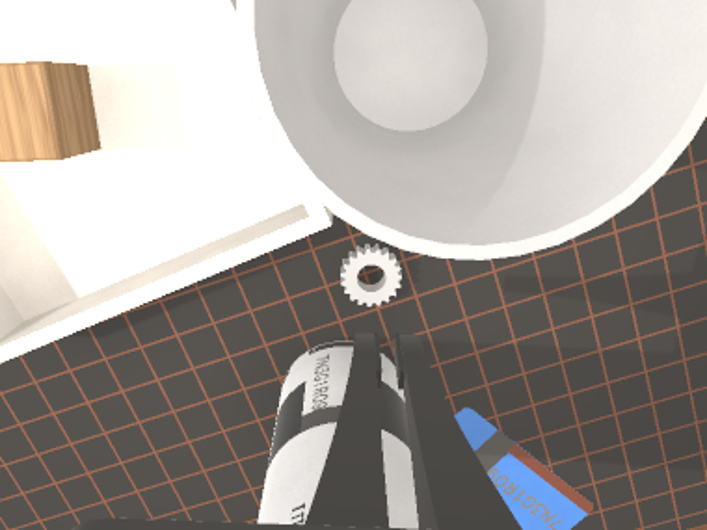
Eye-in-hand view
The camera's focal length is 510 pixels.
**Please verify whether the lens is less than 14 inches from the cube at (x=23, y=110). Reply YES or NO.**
YES

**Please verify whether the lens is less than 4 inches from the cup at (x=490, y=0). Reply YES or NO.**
NO

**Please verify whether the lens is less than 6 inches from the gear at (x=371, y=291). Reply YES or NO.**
NO

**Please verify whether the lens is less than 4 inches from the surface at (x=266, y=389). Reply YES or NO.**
NO

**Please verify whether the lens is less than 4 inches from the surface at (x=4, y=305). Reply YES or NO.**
NO

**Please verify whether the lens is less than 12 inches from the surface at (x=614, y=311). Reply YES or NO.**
YES

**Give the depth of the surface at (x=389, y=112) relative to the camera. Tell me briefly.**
7.2 inches.

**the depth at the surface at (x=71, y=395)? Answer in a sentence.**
That's 8.9 inches.

